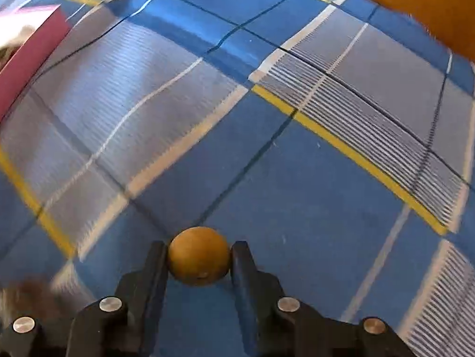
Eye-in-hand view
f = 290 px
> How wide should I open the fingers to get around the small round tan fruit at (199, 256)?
0.025 m
